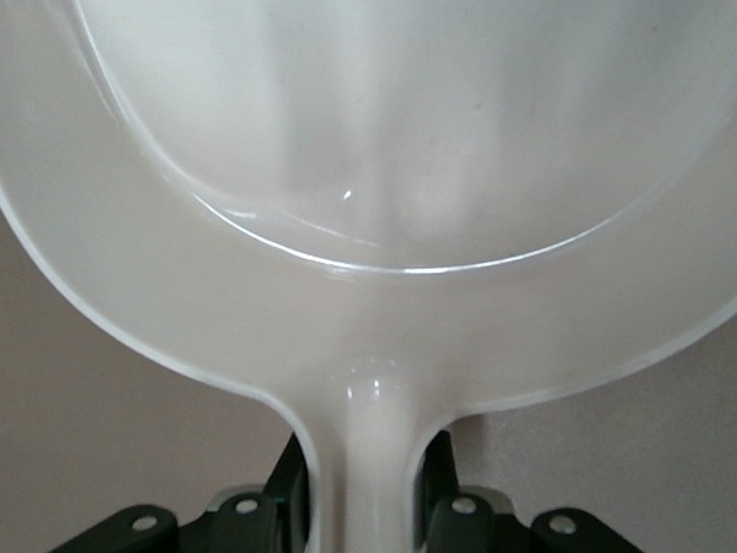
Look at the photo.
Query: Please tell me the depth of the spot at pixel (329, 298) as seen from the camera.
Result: Estimated at 175 mm.
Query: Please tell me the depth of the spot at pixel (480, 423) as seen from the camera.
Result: Estimated at 203 mm.
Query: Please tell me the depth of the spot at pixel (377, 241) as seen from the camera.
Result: Estimated at 181 mm.
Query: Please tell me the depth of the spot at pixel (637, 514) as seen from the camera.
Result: Estimated at 200 mm.
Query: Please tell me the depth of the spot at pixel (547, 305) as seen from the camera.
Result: Estimated at 156 mm.
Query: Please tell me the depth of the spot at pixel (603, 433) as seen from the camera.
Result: Estimated at 193 mm.
